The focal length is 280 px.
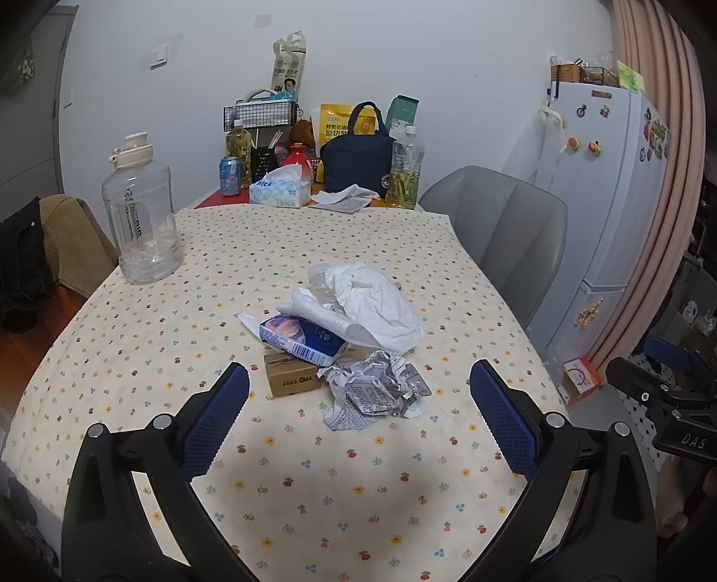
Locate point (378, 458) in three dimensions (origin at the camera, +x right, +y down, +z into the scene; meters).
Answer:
(0.016, 0.137, 0.189)

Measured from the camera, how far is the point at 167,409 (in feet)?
0.621

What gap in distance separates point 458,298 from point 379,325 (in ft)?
0.591

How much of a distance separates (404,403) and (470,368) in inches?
4.51

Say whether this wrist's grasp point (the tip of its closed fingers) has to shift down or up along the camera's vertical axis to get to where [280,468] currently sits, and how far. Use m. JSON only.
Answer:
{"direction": "down", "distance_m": 0.104}

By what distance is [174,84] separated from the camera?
0.722 meters

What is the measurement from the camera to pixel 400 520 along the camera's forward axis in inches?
5.65

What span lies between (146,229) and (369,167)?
59.7cm

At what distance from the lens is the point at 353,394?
0.206 meters

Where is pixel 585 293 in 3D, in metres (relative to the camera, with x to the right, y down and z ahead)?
(0.936, 0.025, 0.854)

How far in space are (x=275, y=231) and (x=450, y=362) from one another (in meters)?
0.406

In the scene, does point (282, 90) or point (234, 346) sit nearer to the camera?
point (234, 346)

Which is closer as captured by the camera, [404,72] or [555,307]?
[404,72]

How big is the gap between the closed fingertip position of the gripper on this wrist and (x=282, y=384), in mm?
120

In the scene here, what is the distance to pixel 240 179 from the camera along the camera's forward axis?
0.719 metres

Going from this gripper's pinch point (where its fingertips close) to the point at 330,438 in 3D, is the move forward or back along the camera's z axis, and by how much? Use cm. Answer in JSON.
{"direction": "forward", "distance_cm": 7.1}

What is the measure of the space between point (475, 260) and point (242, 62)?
113.6cm

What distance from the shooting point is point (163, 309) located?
0.978ft

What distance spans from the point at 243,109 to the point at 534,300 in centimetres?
106.2

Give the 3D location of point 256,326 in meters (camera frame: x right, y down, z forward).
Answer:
(-0.109, 0.042, 0.281)

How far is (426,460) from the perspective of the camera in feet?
0.616

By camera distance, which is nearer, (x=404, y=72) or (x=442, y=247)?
(x=442, y=247)

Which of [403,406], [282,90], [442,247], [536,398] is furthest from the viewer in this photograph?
[282,90]

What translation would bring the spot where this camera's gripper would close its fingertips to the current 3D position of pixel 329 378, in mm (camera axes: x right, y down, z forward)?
(-22, 36, 74)

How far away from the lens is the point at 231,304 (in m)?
0.327

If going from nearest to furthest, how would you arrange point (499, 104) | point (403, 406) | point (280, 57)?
1. point (403, 406)
2. point (280, 57)
3. point (499, 104)

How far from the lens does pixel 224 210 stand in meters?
0.608
